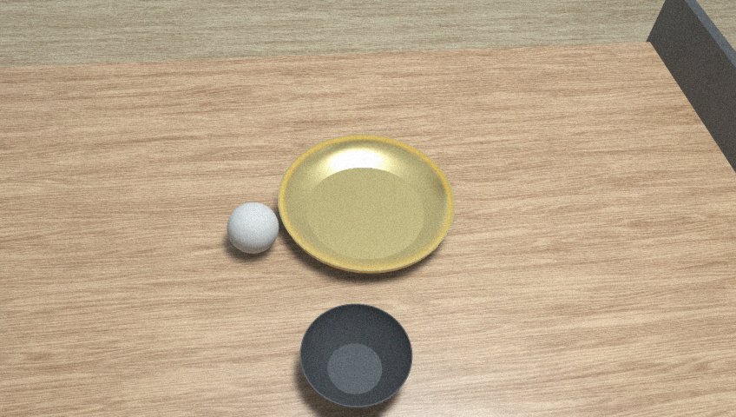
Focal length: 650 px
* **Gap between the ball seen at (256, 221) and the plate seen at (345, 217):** 0.6 cm
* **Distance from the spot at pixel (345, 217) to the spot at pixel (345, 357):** 21.2 cm
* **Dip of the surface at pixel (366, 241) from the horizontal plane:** 0 deg
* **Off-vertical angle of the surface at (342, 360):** 90 deg
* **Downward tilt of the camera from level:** 51 deg
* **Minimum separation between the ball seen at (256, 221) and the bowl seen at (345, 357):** 12.7 cm
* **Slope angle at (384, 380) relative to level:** 40 deg
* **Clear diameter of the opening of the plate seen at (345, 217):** 23.9 cm
